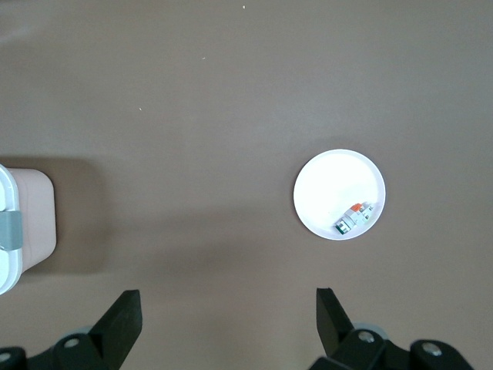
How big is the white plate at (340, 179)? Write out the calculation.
Real size ≈ 18.5 cm
Edge pixels: (293, 195), (385, 195)
Size in the image = 385 − 293 = 92 px
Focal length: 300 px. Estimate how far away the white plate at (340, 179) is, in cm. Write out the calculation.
Distance from the camera = focal length × real size / size in the image = 300 × 18.5 / 92 = 60.3 cm
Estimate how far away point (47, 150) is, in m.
0.63
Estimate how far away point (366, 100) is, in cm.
60.1
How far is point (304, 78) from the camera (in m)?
0.60
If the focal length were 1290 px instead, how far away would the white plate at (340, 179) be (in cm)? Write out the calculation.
Distance from the camera = focal length × real size / size in the image = 1290 × 18.5 / 92 = 259.4 cm
